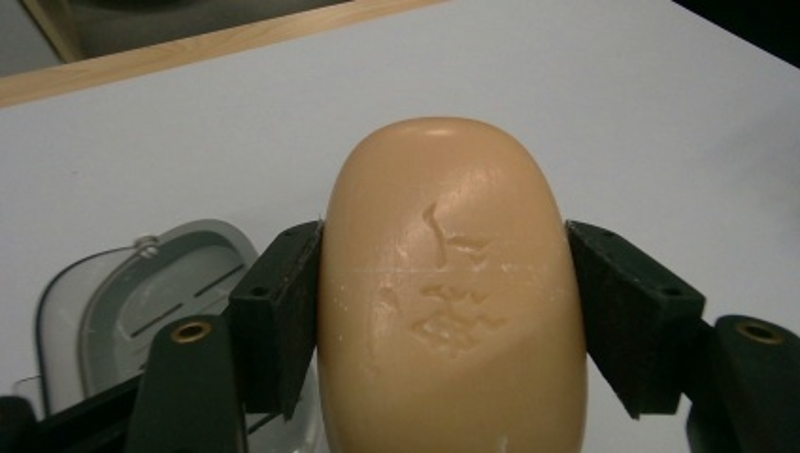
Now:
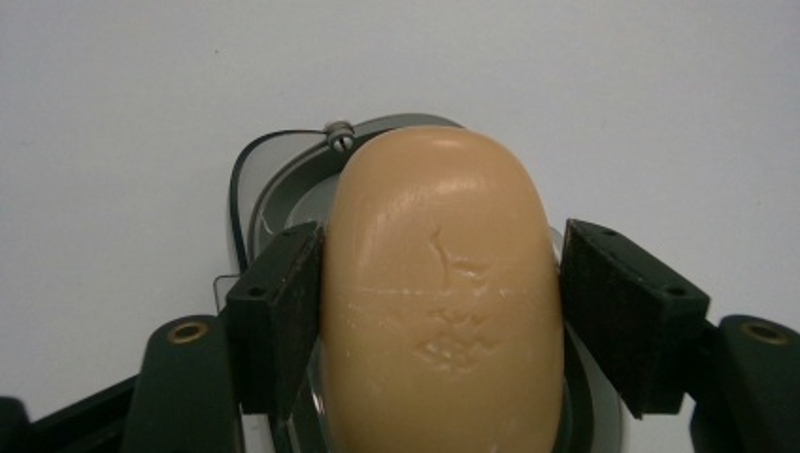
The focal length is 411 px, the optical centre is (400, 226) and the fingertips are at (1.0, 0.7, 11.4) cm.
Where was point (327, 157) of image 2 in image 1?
[138, 265]
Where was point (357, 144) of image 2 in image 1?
[165, 248]
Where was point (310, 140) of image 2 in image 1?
[123, 254]
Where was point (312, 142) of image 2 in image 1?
[124, 256]
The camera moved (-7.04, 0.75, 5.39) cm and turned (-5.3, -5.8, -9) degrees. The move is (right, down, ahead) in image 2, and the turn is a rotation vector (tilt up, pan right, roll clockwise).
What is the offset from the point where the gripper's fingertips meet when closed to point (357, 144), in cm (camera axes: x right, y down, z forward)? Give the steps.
Same point in image 1: (165, 248)
Lens distortion: small
Without the rotation = (165, 248) rotated by (5.3, 5.8, 9) degrees = (219, 178)
Disparity in x = 219 - 357 = -138 px
Pixels from centre = 219 - 400 = -181 px
Depth = (focal length * move right - pixels from centre * move ahead) / disparity = (411 * (-7.04) - (-181) * 5.39) / (-138) = (-2893.44 - (-975.59)) / (-138) = -1917.85 / (-138) = 13.9 cm
Right of the camera = (x - centre x) * depth / focal length = (357 - 400) * 13.9 / 411 = -1.5 cm
Down from the camera = (y - centre y) * depth / focal length = (144 - 226) * 13.9 / 411 = -2.8 cm
From the fingertips = (right, down, depth) - fingertips = (-1.5, -2.8, 13.9) - (1.0, 0.7, 11.4) = (-2.5, -3.5, 2.5) cm
Between the fingers? no
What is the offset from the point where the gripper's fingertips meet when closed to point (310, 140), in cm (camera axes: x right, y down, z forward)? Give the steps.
Same point in image 1: (123, 254)
Lens distortion: small
Without the rotation = (123, 254) rotated by (5.3, 5.8, 9) degrees = (181, 177)
Disparity in x = 181 - 310 = -129 px
Pixels from centre = 181 - 400 = -219 px
Depth = (focal length * move right - pixels from centre * move ahead) / disparity = (411 * (-7.04) - (-219) * 5.39) / (-129) = (-2893.44 - (-1180.41)) / (-129) = -1713.03 / (-129) = 13.3 cm
Right of the camera = (x - centre x) * depth / focal length = (310 - 400) * 13.3 / 411 = -2.9 cm
Down from the camera = (y - centre y) * depth / focal length = (140 - 226) * 13.3 / 411 = -2.8 cm
From the fingertips = (right, down, depth) - fingertips = (-2.9, -2.8, 13.3) - (1.0, 0.7, 11.4) = (-3.9, -3.5, 1.9) cm
Between the fingers? no
